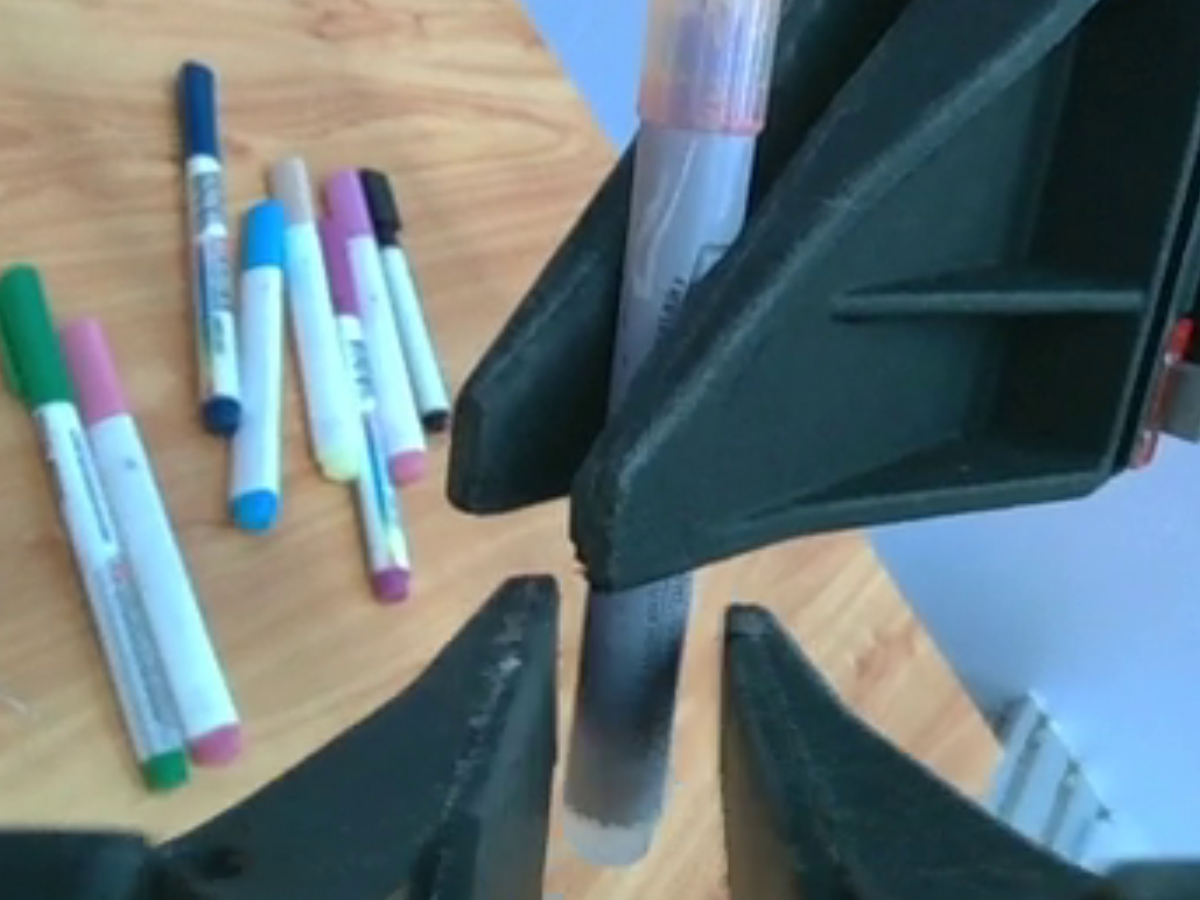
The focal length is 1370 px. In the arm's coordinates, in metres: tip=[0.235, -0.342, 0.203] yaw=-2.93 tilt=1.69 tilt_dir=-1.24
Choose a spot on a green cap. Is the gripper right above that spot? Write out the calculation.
Green cap: at (15, 306)
Spot straight below the gripper: (634, 627)
Error right in the image: about -0.054 m
Error up in the image: about 0.182 m
Image right, in the arm's axes = (cos(yaw), sin(yaw)) = (cos(-2.93), sin(-2.93)) = (-0.978, -0.210)
Image up, in the arm's axes = (-sin(yaw), cos(yaw)) = (0.210, -0.978)
Move = error right * image right + error up * image up = -0.054 * (-0.978, -0.210) + 0.182 * (0.210, -0.978) = (0.091, -0.167) m
New position = tip + move = (0.235, -0.342) + (0.091, -0.167) = (0.326, -0.509) m
Length of the move = sqrt(0.091^2 + (-0.167)^2) = 0.190 m
Lined up (within 0.02 m)? 0.190 >= 0.02, so no
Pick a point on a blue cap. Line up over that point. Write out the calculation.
Blue cap: at (264, 218)
Spot straight below the gripper: (634, 627)
Error right in the image: about -0.006 m
Error up in the image: about 0.275 m
Image right, in the arm's axes = (cos(yaw), sin(yaw)) = (cos(-2.93), sin(-2.93)) = (-0.978, -0.210)
Image up, in the arm's axes = (-sin(yaw), cos(yaw)) = (0.210, -0.978)
Move = error right * image right + error up * image up = -0.006 * (-0.978, -0.210) + 0.275 * (0.210, -0.978) = (0.064, -0.268) m
New position = tip + move = (0.235, -0.342) + (0.064, -0.268) = (0.299, -0.610) m
Length of the move = sqrt(0.064^2 + (-0.268)^2) = 0.276 m
Lined up before moving (within 0.02 m)? 0.276 >= 0.02, so no
